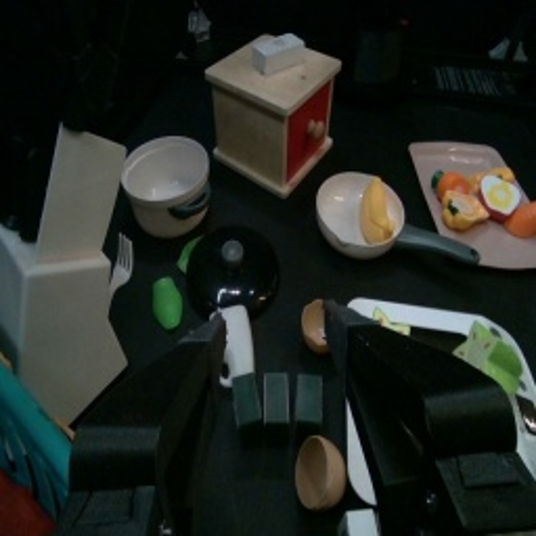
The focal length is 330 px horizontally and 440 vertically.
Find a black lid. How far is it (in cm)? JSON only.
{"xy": [235, 269], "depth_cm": 36.0}
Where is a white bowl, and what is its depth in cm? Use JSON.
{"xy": [168, 179], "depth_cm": 46.5}
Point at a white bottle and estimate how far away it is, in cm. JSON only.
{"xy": [237, 336], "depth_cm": 31.5}
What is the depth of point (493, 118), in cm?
60.5
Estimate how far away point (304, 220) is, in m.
0.446
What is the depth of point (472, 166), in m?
0.522
